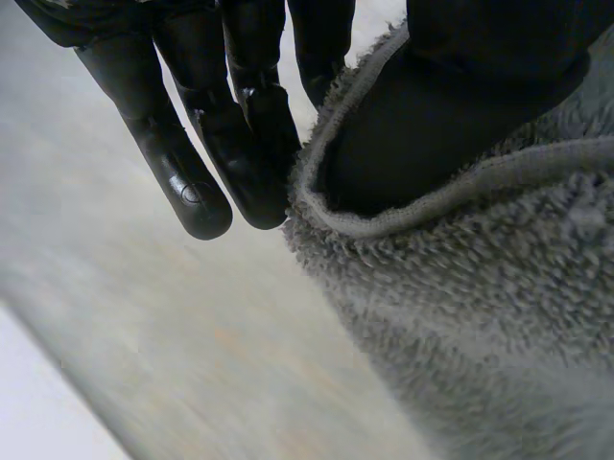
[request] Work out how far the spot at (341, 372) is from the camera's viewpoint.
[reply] 53.1 cm.
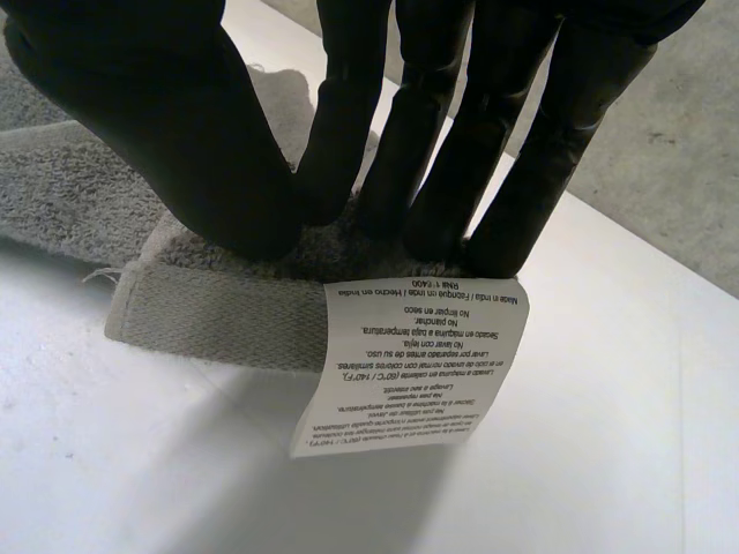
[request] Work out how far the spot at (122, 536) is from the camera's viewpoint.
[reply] 14.0 cm.
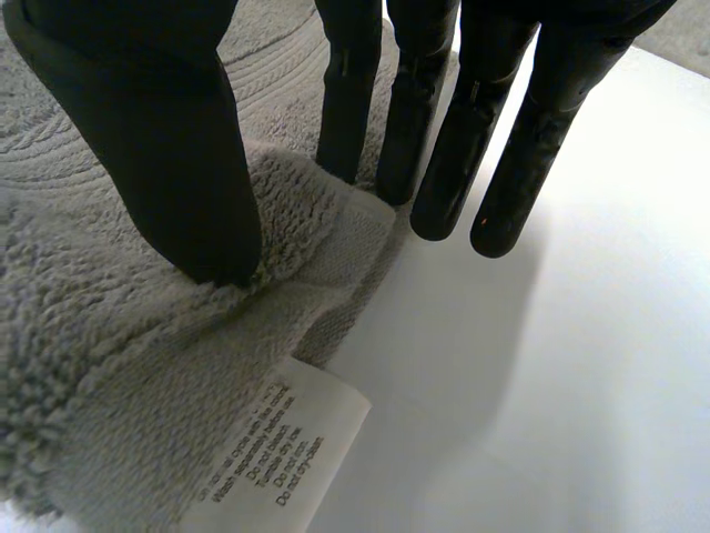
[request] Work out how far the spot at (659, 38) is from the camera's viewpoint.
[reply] 46.3 cm.
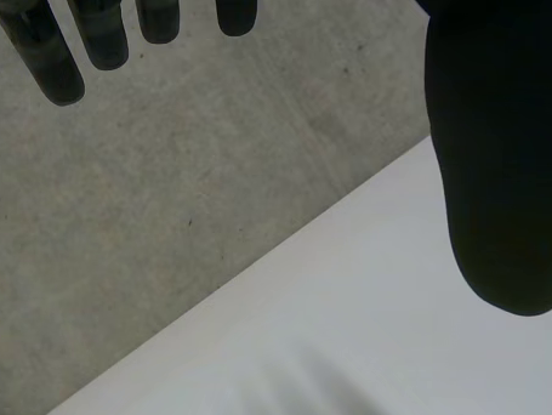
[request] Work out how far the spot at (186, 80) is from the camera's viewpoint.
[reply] 63.6 cm.
